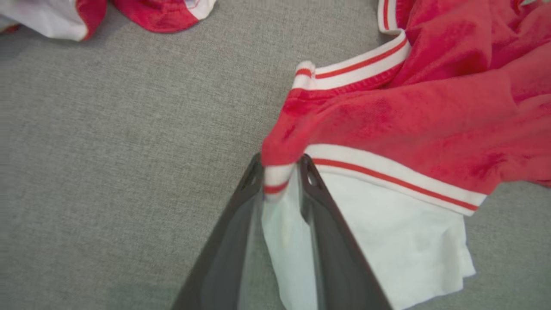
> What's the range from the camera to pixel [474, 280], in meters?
approx. 0.141 meters
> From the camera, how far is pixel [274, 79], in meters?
approx. 0.140 meters
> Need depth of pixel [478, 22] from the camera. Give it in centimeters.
approx. 12.1 centimeters
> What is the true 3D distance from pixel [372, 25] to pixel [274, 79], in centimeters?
approx. 9.4 centimeters
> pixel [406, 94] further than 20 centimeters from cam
no
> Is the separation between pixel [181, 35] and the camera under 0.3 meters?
yes
